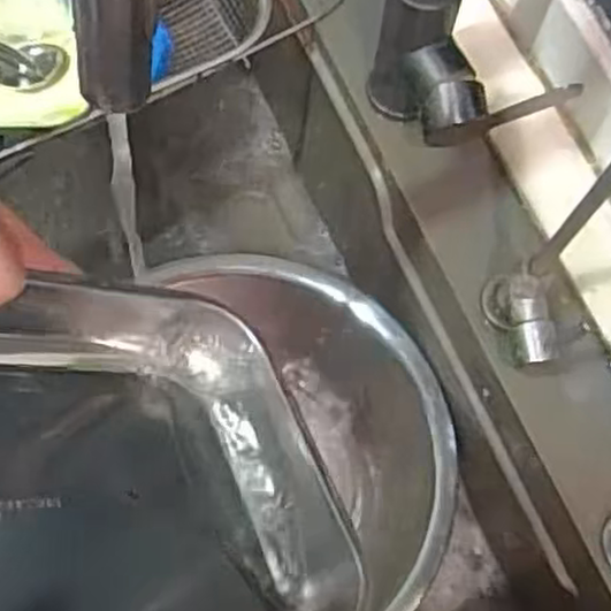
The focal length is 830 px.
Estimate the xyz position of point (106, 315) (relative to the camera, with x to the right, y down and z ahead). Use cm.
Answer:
(-9.8, 0.6, 40.7)

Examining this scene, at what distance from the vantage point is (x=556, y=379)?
1.724 ft

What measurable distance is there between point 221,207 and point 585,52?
0.359 metres

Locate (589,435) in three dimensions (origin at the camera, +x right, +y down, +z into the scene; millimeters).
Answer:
(179, 82, 515)

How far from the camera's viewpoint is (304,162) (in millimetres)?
825

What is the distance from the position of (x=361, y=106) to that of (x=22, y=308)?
1.058 feet

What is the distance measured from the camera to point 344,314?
666 millimetres

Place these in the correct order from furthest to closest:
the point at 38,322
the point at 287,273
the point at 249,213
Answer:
the point at 249,213, the point at 287,273, the point at 38,322

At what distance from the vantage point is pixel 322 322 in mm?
662

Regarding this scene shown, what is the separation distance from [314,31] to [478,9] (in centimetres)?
11.7

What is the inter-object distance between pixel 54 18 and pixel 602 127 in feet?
1.334

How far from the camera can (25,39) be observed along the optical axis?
64.0 centimetres

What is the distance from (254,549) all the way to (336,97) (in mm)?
360

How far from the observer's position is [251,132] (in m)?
0.808

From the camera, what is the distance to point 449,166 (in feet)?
1.921

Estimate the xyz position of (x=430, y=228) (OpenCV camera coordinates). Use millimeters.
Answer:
(83, -50, 554)

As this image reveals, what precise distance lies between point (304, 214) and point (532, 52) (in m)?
0.266

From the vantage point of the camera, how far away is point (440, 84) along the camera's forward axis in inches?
20.30

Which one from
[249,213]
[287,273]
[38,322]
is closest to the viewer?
[38,322]

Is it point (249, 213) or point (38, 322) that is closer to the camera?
point (38, 322)

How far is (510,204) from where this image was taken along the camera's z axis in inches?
22.37
